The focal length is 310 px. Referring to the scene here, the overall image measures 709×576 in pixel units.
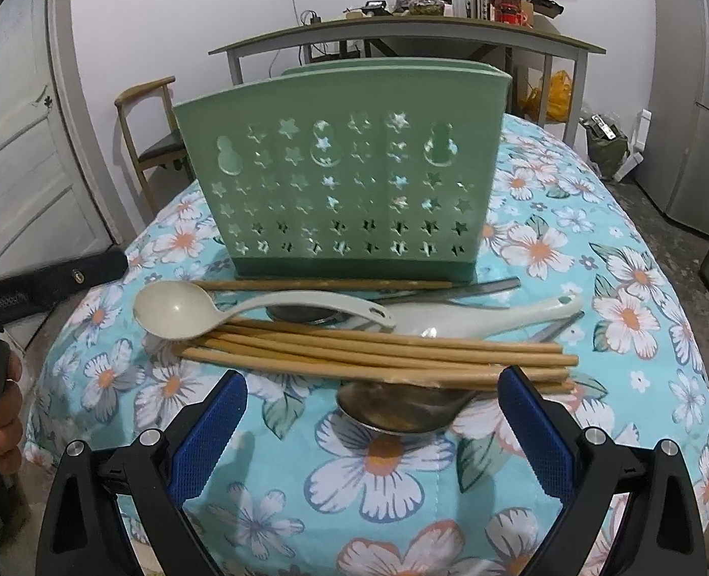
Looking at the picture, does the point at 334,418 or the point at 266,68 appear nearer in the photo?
the point at 334,418

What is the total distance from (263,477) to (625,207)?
189.7cm

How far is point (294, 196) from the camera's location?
0.588ft

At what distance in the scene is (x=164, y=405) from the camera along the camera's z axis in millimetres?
155

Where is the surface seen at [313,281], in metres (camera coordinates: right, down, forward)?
(-0.029, -0.004, 0.215)

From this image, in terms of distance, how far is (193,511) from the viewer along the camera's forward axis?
0.11 meters

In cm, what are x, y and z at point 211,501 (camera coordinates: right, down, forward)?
(-7.2, 10.6, 11.5)

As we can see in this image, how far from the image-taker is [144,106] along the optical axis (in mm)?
1000

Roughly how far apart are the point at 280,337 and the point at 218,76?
1.80m

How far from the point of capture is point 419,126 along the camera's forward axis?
0.14 metres

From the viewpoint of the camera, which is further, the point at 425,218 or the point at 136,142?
the point at 136,142

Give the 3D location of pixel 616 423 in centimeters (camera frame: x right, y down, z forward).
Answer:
(14.5, 7.7, 11.4)

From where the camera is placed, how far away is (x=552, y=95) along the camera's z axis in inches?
45.90

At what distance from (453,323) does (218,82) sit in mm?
1833

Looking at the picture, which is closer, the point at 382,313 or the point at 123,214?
the point at 382,313

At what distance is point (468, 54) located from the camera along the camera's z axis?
1266 mm

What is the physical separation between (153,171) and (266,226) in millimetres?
1439

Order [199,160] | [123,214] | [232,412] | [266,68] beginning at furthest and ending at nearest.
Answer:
[266,68], [123,214], [199,160], [232,412]

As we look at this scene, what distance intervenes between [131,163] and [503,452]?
157.5cm

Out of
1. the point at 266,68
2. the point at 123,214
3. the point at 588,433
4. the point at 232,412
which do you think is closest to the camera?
the point at 588,433

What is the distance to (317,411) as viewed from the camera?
0.15m

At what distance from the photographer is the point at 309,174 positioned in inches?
6.58

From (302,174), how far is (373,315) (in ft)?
0.29
